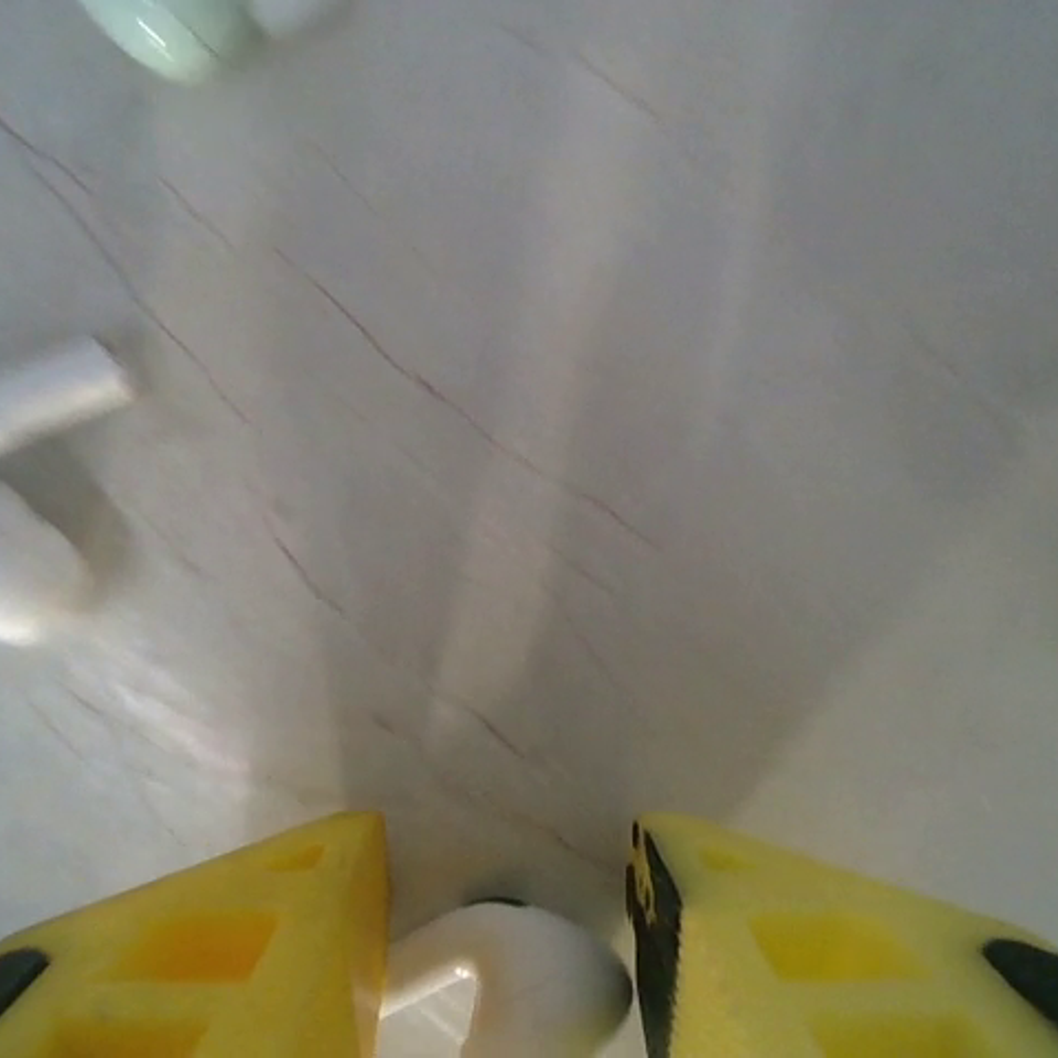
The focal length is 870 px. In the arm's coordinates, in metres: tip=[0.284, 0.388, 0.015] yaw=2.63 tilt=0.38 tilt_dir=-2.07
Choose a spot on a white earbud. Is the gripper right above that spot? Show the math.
White earbud: pixel (508, 981)
Going straight down, the gripper lands at: (512, 853)
Gap right in the image ≈ 0.000 m
Gap up in the image ≈ -0.012 m
Image right, in the arm's axes = (cos(yaw), sin(yaw)) = (cos(2.63), sin(2.63)) = (-0.872, 0.490)
Image up, in the arm's axes = (-sin(yaw), cos(yaw)) = (-0.490, -0.872)
Move = gap right × image right + gap up × image up = 0.000 × (-0.872, 0.490) + (-0.012) × (-0.490, -0.872) = (0.006, 0.010) m
Goal = tip + move = (0.284, 0.388) + (0.006, 0.010) = (0.290, 0.398) m
Length of the move = √(0.006² + 0.010²) = 0.012 m
Lined up (within 0.02 m)? 0.012 < 0.02, so yes
